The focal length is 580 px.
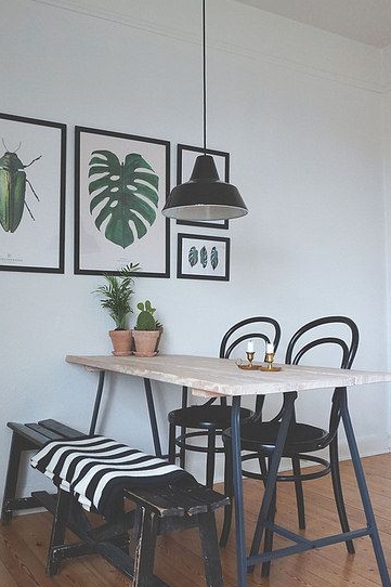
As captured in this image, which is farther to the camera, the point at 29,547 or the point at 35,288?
the point at 35,288

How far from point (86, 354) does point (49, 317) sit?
0.27 metres

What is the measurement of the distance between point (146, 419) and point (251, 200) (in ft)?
4.90

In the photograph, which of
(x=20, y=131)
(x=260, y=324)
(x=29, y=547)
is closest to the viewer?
(x=29, y=547)

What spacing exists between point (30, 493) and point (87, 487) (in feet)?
3.80

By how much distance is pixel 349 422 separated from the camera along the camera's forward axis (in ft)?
6.58

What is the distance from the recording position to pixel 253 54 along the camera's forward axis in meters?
3.68

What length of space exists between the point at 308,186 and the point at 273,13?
1111 mm

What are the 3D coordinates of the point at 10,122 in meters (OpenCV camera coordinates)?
(-0.90, -0.83, 2.79)

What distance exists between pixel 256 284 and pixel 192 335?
0.57 m

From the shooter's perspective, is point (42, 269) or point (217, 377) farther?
point (42, 269)

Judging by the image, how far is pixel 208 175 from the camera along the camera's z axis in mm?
2383

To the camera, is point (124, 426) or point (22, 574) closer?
point (22, 574)

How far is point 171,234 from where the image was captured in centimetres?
326

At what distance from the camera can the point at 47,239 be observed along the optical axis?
2.87 metres

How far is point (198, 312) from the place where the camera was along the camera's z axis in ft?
11.0

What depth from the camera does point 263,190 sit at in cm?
367

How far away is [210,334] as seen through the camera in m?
3.39

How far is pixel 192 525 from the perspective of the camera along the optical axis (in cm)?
165

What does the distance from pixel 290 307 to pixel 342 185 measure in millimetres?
983

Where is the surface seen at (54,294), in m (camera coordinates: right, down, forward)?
(-0.71, 0.00, 2.88)

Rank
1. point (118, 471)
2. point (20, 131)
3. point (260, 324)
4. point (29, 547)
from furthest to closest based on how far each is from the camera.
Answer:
point (260, 324)
point (20, 131)
point (29, 547)
point (118, 471)

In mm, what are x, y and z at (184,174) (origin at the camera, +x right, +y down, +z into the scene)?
(-64, -678, 3330)
